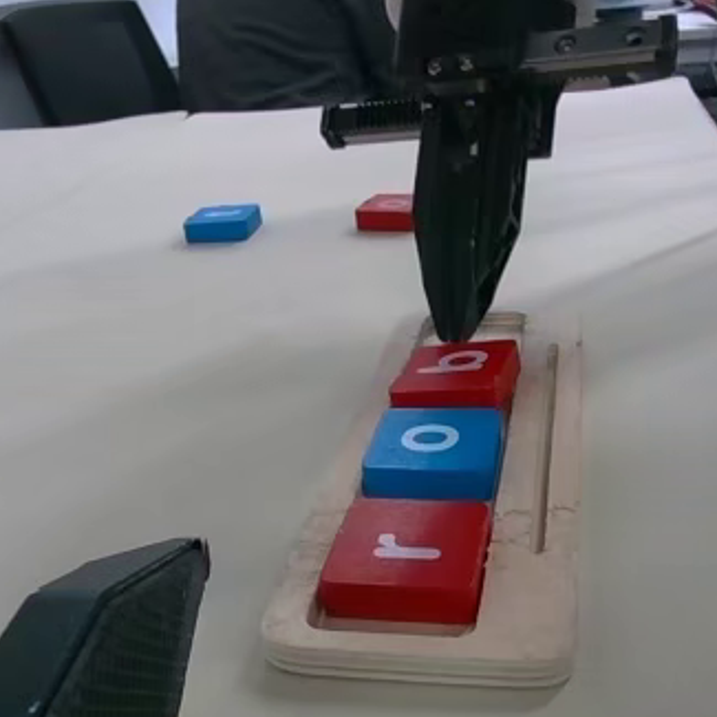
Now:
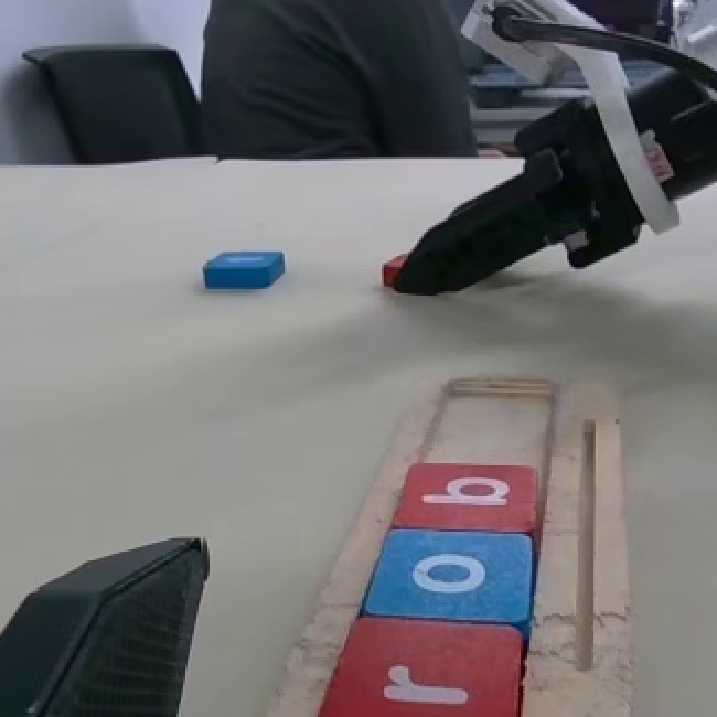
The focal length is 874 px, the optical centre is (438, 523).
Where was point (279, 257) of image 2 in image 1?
[255, 209]
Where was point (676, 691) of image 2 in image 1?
[616, 566]
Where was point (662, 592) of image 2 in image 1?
[608, 488]
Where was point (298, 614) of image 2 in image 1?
[294, 524]
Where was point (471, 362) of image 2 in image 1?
hidden
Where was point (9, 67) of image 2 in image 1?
out of view
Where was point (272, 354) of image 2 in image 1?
[255, 301]
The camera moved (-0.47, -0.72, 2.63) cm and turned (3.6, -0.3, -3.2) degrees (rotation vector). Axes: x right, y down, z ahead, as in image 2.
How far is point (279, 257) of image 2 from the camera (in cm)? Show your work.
In image 1: (255, 209)
Lens distortion: small
Corrected for the turn = (255, 209) rotated by (-3.6, 0.3, 3.2) degrees = (279, 261)
Parallax in y = 261 - 257 = 4 px, too small to triangulate
Estimated depth ~ 37.5 cm
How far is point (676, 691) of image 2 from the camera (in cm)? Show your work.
In image 1: (616, 566)
Lens distortion: small
Corrected for the turn = (616, 566) rotated by (-3.6, 0.3, 3.2) degrees = (618, 631)
Parallax in y = 631 - 691 = -60 px
Pixels from centre = 631 - 523 = 108 px
Depth = (focal length * move down - pixels from centre * move ahead) / parallax = (874 * (-0.72) - 108 * 2.63) / (-60) = (-629.28 - 284.04) / (-60) = -913.32 / (-60) = 15.2 cm
